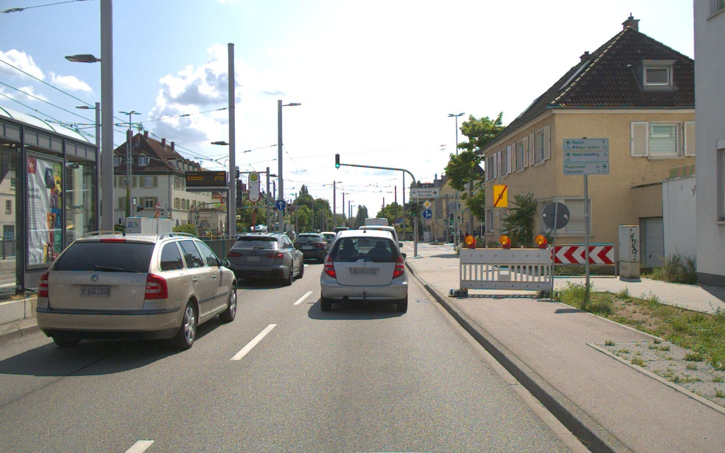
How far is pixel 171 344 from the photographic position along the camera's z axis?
7.66 metres

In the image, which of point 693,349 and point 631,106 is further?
point 631,106

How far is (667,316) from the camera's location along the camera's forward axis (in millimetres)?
10015

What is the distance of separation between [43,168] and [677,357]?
9.96m

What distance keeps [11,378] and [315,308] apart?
22.8ft

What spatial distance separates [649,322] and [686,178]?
8.87m

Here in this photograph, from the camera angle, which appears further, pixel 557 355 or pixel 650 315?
pixel 650 315

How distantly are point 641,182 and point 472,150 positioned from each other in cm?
2047

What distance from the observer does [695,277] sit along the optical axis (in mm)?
15691

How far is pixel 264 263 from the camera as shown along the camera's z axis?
17194mm

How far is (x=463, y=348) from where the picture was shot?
839 centimetres

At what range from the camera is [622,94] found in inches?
977

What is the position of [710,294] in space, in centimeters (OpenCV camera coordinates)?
(733, 136, 1298)

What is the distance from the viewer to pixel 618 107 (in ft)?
79.5

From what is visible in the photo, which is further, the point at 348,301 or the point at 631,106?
the point at 631,106

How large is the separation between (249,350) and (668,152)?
2201 cm

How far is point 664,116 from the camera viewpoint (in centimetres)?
2457

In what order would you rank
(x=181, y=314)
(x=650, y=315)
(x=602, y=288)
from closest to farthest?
1. (x=181, y=314)
2. (x=650, y=315)
3. (x=602, y=288)

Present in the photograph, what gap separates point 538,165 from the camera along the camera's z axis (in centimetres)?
2671

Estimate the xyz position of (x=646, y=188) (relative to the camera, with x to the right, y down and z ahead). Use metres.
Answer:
(10.77, -1.37, 23.32)

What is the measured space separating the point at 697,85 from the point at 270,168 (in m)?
22.2

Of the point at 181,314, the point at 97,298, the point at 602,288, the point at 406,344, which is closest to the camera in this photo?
the point at 97,298

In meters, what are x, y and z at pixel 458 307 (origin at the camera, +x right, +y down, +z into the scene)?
(1.89, 1.53, 12.19)
